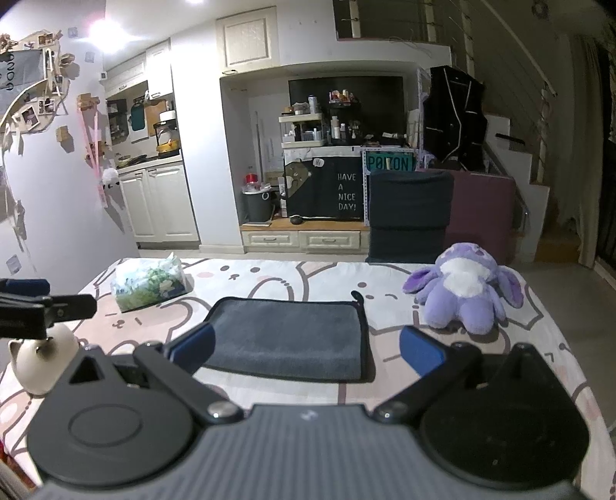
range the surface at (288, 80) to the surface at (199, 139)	0.92 metres
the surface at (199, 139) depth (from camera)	2.05 metres
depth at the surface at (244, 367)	0.42 metres
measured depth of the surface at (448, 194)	1.16 metres
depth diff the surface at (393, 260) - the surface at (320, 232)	-0.94 metres
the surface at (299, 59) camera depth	1.62 metres
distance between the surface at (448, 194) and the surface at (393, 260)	0.41 metres
